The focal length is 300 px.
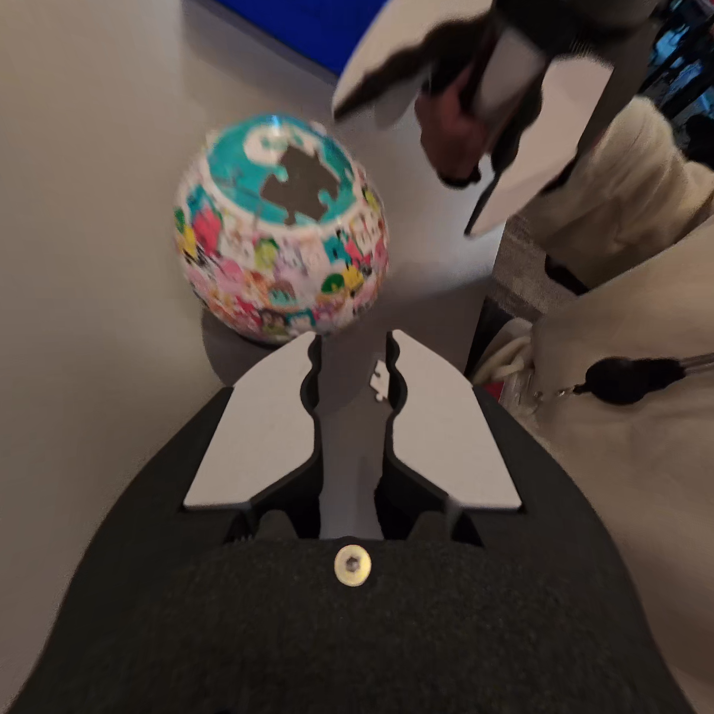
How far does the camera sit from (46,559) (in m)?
0.152

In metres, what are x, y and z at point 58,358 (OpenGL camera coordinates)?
(-0.185, -0.001, -0.186)

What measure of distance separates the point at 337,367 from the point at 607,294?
232 mm

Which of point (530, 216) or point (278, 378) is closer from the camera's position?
point (278, 378)

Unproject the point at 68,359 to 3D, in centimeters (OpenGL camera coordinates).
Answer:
(-18.0, -0.2, -18.7)

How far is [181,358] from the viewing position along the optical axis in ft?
0.689

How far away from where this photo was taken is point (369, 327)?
0.275m

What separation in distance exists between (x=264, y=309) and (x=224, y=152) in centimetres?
7.0

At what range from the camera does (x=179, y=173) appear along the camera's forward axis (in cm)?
26.7

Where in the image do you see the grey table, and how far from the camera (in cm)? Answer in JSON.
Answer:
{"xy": [96, 193], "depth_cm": 23.4}

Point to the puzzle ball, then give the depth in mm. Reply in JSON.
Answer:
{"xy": [282, 247], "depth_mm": 133}

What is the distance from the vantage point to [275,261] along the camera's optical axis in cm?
13.5

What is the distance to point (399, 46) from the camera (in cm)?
12.5

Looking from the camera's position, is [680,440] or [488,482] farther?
[680,440]

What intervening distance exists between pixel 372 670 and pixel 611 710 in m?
0.029

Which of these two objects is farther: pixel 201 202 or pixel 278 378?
pixel 201 202

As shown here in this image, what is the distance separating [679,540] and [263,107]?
492 millimetres

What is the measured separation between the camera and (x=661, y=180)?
0.249 m

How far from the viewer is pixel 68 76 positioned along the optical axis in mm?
266
